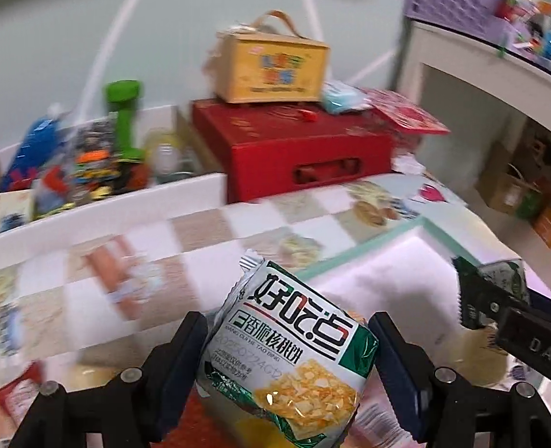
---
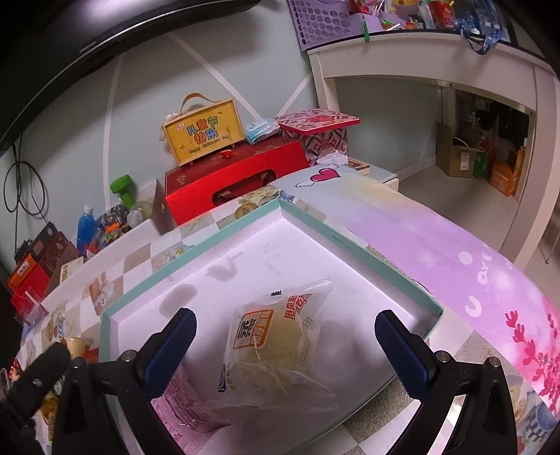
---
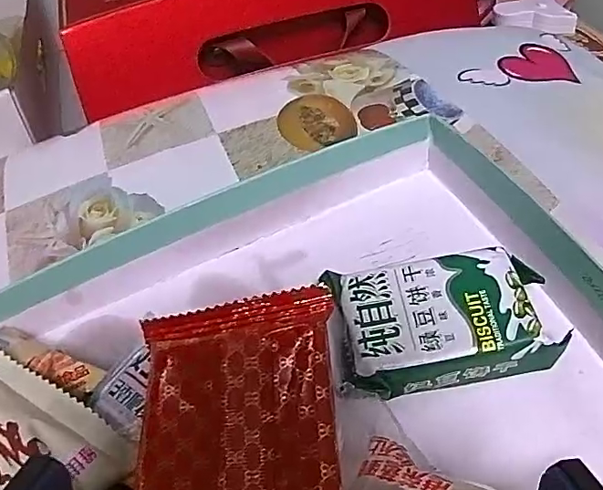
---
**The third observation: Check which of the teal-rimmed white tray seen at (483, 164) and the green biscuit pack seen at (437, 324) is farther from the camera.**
The teal-rimmed white tray

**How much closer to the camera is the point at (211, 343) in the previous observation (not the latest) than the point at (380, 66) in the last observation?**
0.153 meters

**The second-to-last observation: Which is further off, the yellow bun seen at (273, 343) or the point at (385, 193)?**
The point at (385, 193)

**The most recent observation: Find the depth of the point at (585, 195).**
0.244 meters

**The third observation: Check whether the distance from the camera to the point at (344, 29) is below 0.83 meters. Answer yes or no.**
Yes

